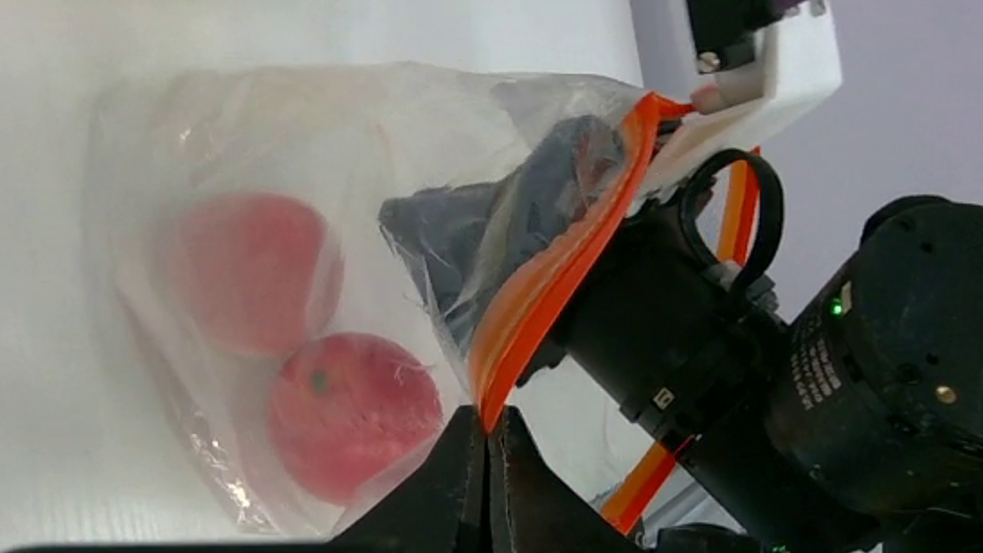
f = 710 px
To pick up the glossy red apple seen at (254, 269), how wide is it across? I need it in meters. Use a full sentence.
Edge to edge, the glossy red apple seen at (254, 269) spans 0.080 meters.

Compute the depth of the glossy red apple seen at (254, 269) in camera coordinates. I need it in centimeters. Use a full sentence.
The glossy red apple seen at (254, 269) lies at roughly 33.0 centimeters from the camera.

